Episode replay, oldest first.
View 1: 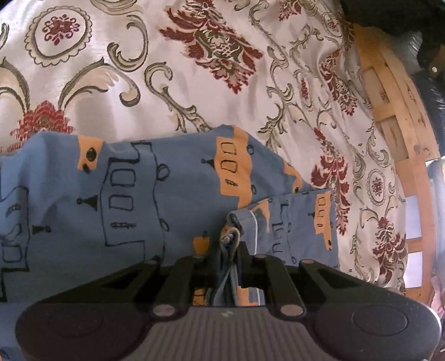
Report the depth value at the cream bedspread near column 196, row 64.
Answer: Approximately 8.4 in.
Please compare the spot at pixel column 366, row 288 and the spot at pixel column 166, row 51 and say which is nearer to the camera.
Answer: The spot at pixel column 366, row 288.
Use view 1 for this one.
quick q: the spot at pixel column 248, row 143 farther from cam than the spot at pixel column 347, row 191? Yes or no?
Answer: No.
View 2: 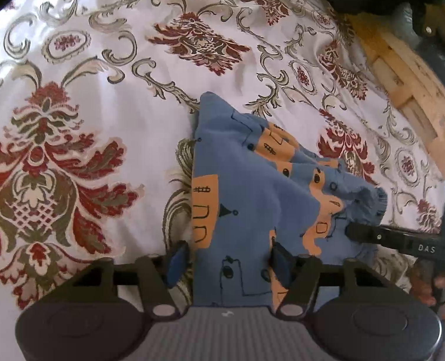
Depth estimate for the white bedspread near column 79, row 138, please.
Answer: Approximately 5.7 in.
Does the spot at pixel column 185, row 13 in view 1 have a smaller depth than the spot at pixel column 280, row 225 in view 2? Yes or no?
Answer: No.
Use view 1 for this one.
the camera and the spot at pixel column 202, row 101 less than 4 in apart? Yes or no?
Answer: No.
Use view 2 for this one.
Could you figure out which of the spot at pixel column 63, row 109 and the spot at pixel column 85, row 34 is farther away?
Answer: The spot at pixel column 85, row 34.
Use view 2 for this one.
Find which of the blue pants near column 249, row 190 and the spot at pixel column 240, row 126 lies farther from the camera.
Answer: The spot at pixel column 240, row 126.
